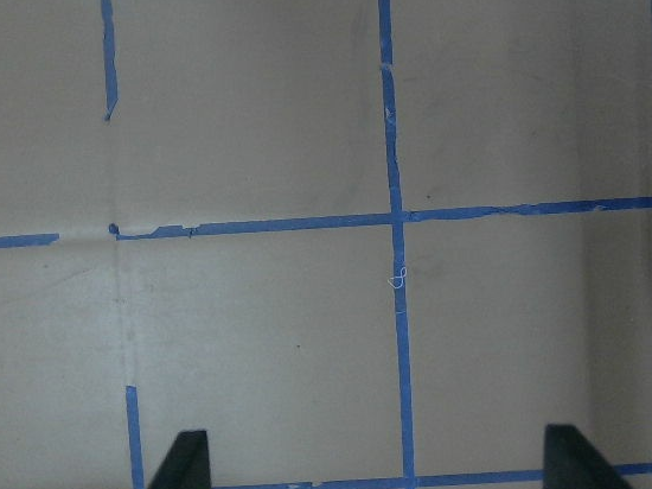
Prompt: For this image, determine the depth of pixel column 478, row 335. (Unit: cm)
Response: Roughly 49.1 cm.

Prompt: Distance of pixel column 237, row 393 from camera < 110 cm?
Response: Yes.

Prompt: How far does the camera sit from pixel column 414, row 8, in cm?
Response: Roughly 47.7 cm.

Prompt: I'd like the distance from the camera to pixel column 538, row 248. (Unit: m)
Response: Roughly 0.486 m.

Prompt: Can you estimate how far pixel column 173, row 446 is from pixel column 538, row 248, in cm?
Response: Roughly 41.8 cm.

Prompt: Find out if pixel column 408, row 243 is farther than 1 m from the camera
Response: No.

